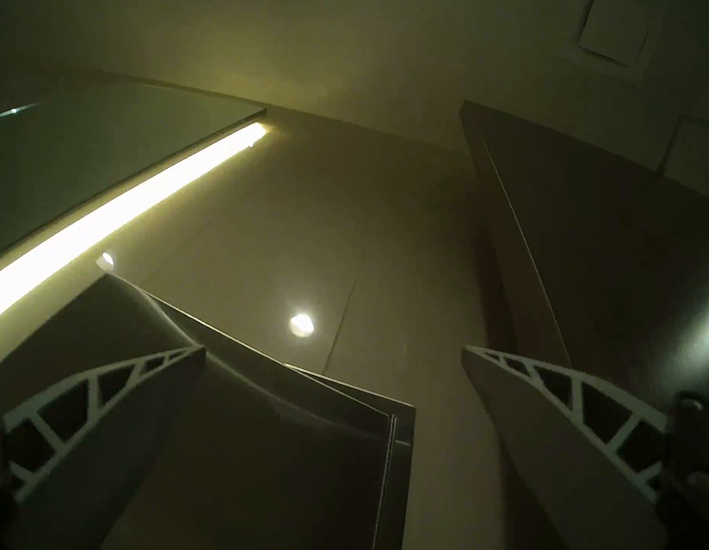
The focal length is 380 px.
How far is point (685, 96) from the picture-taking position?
1.161m

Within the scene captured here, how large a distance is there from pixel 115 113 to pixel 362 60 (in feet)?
2.929

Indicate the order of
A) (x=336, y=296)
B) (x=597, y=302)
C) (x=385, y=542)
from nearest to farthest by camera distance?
(x=597, y=302), (x=385, y=542), (x=336, y=296)

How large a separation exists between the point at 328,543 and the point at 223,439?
5.75 inches

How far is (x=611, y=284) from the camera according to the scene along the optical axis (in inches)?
13.06

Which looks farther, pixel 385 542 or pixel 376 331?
pixel 376 331

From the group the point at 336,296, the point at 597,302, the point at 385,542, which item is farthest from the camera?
the point at 336,296

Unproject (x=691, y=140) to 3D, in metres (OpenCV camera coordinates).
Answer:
(1.115, -0.425, 1.051)

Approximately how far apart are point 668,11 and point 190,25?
1.835m

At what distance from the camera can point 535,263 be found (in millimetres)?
328

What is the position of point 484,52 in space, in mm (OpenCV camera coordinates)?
(475, -791, 1251)

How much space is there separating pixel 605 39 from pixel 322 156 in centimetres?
108.7

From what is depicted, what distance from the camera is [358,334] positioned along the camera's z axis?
0.553 metres

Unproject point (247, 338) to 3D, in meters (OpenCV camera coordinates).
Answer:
(-0.143, 0.086, 0.500)

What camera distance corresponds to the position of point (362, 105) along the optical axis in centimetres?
144.0

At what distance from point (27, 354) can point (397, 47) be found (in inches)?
55.91

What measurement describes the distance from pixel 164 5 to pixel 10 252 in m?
1.452

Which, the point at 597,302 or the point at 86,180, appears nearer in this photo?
the point at 597,302

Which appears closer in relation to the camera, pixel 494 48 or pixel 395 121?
pixel 494 48

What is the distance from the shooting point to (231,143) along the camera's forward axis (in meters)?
1.032

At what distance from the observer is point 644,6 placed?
1.038 m

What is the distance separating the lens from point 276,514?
1.101ft

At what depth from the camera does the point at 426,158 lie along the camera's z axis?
131.6 centimetres
